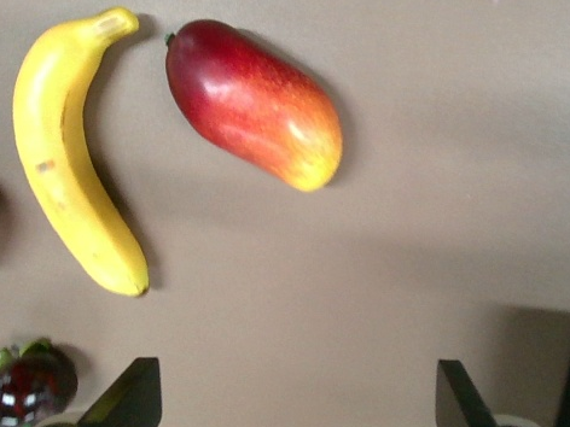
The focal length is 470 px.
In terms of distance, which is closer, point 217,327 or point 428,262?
point 428,262

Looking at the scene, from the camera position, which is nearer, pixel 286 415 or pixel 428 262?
pixel 428 262

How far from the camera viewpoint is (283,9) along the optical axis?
0.292 m

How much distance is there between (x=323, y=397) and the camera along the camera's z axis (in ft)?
1.193

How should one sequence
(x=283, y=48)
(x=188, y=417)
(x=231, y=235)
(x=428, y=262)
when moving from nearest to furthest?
(x=283, y=48) < (x=428, y=262) < (x=231, y=235) < (x=188, y=417)

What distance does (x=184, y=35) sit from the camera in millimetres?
267

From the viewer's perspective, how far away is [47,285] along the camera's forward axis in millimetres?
380

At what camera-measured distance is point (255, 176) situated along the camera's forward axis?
0.326 meters

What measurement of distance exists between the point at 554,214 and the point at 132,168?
292mm

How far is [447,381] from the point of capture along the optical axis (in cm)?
13.2

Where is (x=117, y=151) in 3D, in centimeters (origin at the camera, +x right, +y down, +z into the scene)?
(-11.7, -4.4, 34.0)

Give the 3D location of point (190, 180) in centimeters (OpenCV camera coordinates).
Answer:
(-6.6, -2.3, 33.6)

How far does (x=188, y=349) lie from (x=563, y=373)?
0.924 feet

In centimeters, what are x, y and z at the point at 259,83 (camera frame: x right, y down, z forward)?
(-1.4, -7.1, 25.6)

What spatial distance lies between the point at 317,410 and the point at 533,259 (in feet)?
0.655

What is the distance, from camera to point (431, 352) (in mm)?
337

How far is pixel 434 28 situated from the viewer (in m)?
0.278

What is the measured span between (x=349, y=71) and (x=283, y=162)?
77mm

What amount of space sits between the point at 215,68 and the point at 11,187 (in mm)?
204

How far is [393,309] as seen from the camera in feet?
1.095

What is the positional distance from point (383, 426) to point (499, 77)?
271 millimetres

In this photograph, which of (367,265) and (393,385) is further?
(393,385)

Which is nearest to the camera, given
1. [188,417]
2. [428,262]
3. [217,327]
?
[428,262]
